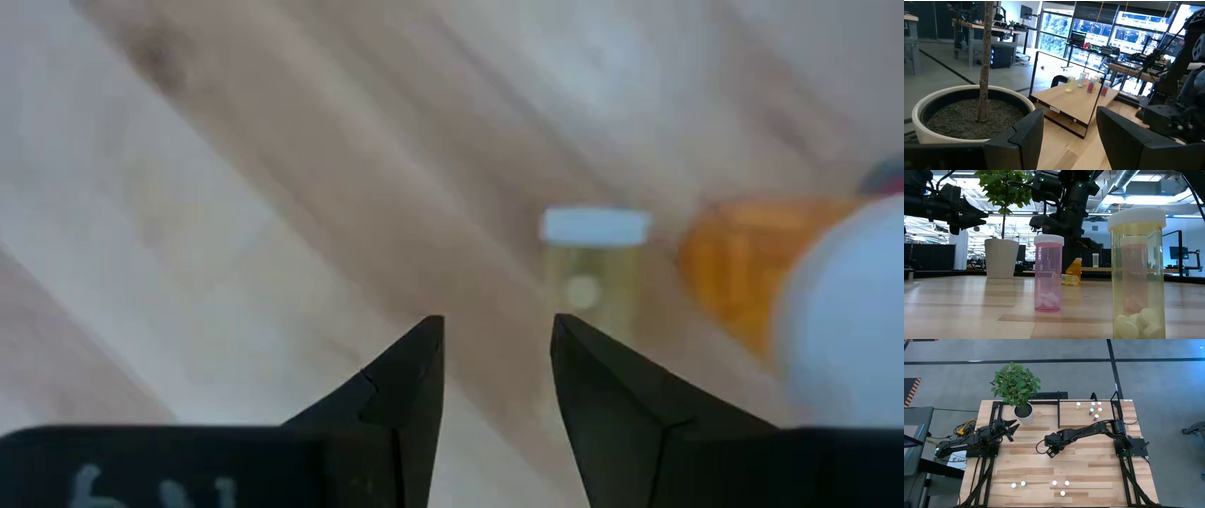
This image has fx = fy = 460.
**how much do we shift the wrist sideways to center the fingers on the yellowish bottle at 593,262
[centimeters]**
right by 2.9 cm

**How far does the hand need to go straight ahead to be even with the yellowish bottle at 593,262 (centimeters)?**
2.7 cm

